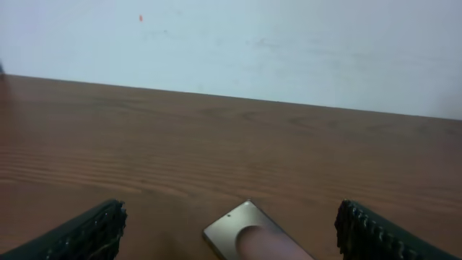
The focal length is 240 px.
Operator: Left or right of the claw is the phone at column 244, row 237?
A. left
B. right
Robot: B
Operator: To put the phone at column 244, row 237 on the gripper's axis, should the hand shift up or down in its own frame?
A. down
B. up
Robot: A
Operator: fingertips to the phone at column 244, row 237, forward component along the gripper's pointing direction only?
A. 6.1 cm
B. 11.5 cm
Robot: B
